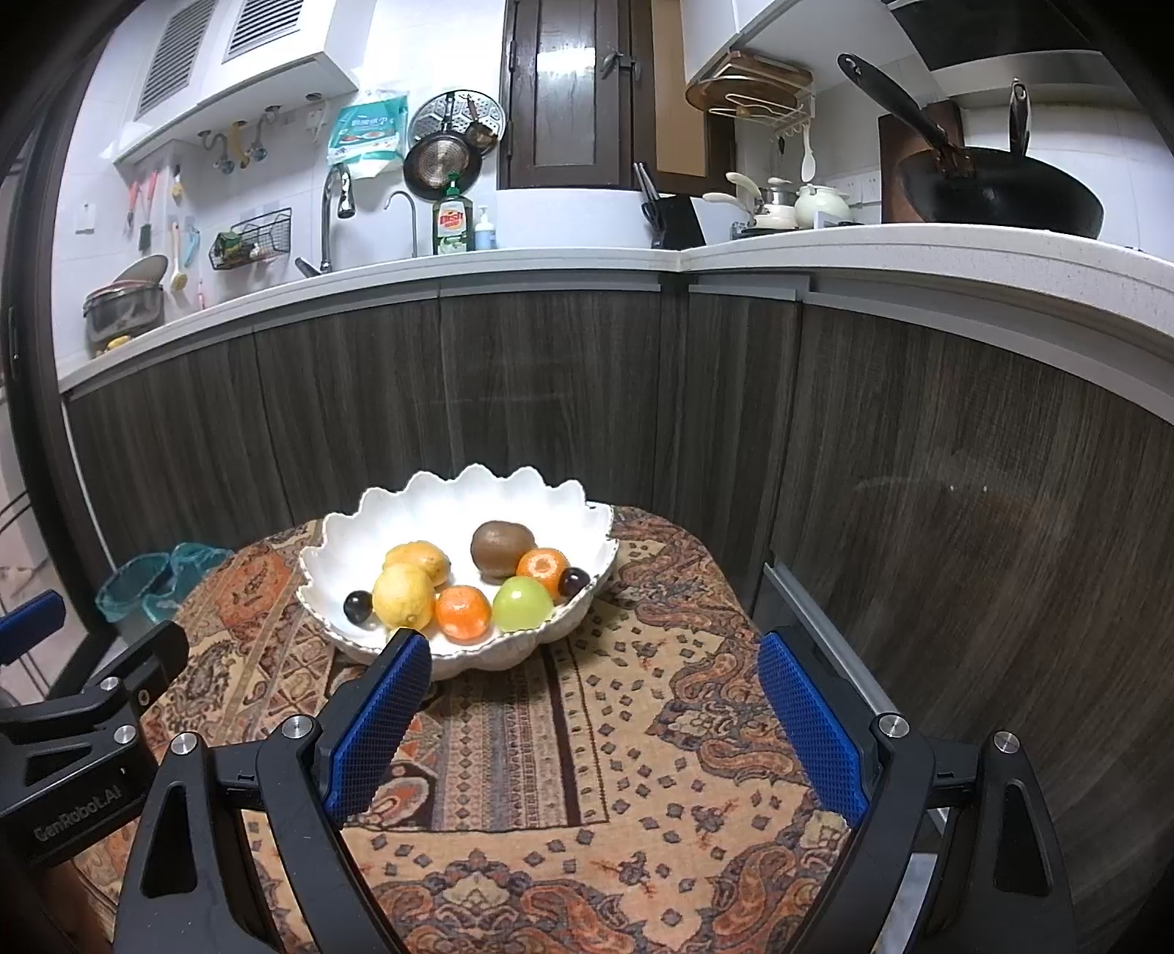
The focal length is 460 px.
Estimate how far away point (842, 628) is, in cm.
40.7
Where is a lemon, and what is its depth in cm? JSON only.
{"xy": [402, 595], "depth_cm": 32.3}
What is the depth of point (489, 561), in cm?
39.5
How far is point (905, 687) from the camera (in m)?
0.307
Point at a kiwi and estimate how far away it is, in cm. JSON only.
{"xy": [501, 547], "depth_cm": 39.3}
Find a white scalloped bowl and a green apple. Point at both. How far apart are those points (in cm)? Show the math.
White scalloped bowl: pixel (412, 498), depth ≈ 47.2 cm
Green apple: pixel (522, 602), depth ≈ 33.4 cm
Difference in the image plane ≈ 16.7 cm
Depth difference = 47.2 - 33.4 = 13.8 cm
Distance = √(difference in the image plane² + depth difference²) = √(16.7² + 13.8²) = 21.7 cm
